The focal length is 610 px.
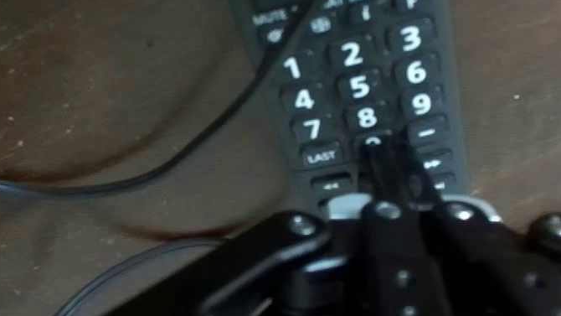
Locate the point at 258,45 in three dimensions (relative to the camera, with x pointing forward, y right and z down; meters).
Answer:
(0.144, -0.005, -0.027)

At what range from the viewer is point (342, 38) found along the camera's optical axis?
0.473 ft

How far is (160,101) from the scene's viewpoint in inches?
7.38

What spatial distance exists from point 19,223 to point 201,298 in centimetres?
15.0

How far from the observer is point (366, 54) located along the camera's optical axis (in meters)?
0.147

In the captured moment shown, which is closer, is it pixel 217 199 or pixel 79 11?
pixel 79 11

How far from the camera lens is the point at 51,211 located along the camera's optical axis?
0.221 m

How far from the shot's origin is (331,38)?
0.472 ft

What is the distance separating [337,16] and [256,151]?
2.96 inches

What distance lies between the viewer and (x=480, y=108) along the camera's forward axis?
0.642 ft

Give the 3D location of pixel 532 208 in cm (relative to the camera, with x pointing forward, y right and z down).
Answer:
(23.0, 9.3, 1.8)

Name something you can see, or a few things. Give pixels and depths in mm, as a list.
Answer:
- black remote control (352, 52): 146 mm
- key (372, 140): 165 mm

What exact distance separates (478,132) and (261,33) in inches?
3.75

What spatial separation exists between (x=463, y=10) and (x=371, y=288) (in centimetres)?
10.2

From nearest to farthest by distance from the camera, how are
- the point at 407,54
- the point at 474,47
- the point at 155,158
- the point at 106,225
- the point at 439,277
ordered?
the point at 439,277, the point at 407,54, the point at 474,47, the point at 155,158, the point at 106,225

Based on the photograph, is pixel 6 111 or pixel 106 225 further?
pixel 106 225

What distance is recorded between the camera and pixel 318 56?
14.7 cm

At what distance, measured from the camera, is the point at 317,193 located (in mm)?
179
